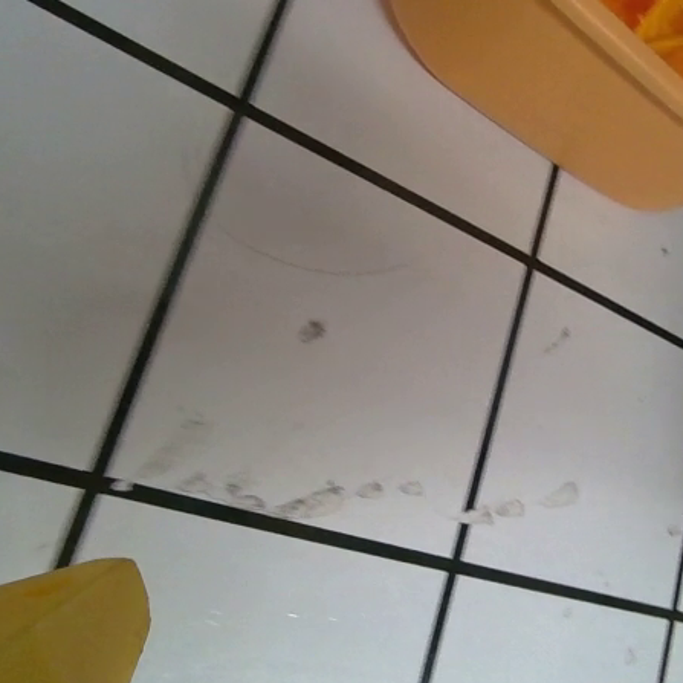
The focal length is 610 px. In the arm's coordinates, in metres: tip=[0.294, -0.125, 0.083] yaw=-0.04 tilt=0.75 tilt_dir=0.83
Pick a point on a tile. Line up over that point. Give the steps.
Tile: pixel (317, 495)
Spot straight below the gripper: (292, 523)
Gap right in the picture ≈ 0.007 m
Gap up in the picture ≈ 0.007 m
Picture right, in the arm's axes = (cos(yaw), sin(yaw)) = (cos(-0.04), sin(-0.04)) = (0.999, -0.040)
Picture up, in the arm's axes = (-sin(yaw), cos(yaw)) = (0.040, 0.999)
Move = gap right × picture right + gap up × picture up = 0.007 × (0.999, -0.040) + 0.007 × (0.040, 0.999) = (0.007, 0.007) m
Target = tip + move = (0.294, -0.125) + (0.007, 0.007) = (0.301, -0.118) m
Distance to move = √(0.007² + 0.007²) = 0.010 m
Already lined up (within 0.02 m)? 0.010 < 0.02, so yes
